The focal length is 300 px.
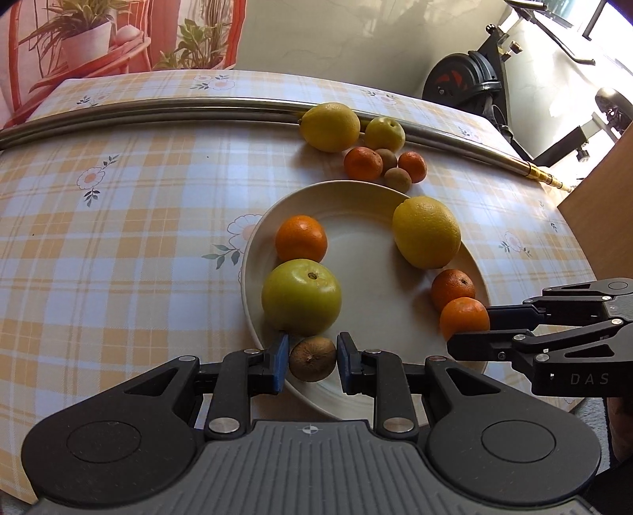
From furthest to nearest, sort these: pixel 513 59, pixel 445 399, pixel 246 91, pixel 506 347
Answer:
pixel 513 59, pixel 246 91, pixel 506 347, pixel 445 399

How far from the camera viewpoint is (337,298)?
16.7cm

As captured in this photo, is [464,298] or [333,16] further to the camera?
[333,16]

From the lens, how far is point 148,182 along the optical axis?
0.23 meters

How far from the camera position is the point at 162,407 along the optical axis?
62 mm

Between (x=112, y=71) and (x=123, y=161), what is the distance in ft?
1.74

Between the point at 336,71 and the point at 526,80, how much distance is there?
0.94 metres

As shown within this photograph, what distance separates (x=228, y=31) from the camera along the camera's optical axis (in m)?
0.81

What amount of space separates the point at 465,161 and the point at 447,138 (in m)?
0.05

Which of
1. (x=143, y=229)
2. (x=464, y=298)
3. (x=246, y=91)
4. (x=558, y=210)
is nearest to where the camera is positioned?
(x=464, y=298)

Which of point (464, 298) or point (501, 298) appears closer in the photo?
point (464, 298)

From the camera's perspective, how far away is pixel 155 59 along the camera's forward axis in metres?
0.60

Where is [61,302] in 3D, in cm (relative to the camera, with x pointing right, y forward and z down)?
(-18.3, 15.9, 2.5)

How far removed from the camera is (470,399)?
0.06 m

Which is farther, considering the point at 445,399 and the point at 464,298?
the point at 464,298

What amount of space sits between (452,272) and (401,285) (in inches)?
1.70

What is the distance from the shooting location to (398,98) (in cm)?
45.3

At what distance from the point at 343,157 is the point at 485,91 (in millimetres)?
1050

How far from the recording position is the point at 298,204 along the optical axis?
0.738ft

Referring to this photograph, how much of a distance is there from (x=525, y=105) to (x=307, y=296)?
1.46m

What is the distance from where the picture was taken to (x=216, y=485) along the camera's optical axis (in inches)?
1.62

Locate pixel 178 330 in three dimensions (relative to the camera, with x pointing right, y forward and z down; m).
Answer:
(-0.086, 0.177, 0.040)

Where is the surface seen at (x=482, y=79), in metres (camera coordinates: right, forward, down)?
(0.702, 0.876, -0.776)
